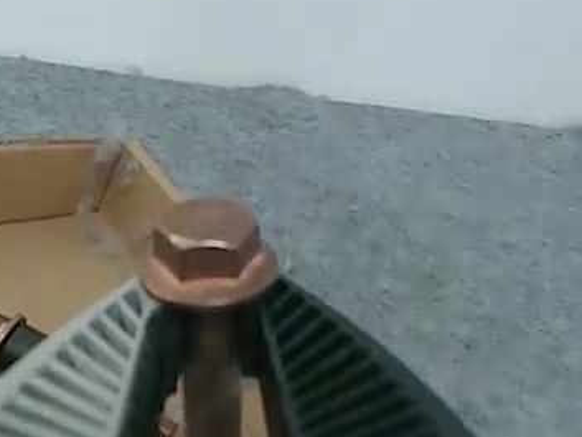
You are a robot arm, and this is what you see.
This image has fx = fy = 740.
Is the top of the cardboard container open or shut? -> The top of the container is open.
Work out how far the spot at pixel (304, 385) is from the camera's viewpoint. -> 3.8 inches
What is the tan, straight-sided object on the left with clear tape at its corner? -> It is a cardboard box.
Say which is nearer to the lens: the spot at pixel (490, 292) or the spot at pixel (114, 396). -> The spot at pixel (114, 396)
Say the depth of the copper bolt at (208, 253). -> 4.5 inches
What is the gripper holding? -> A copper-coloured hex bolt
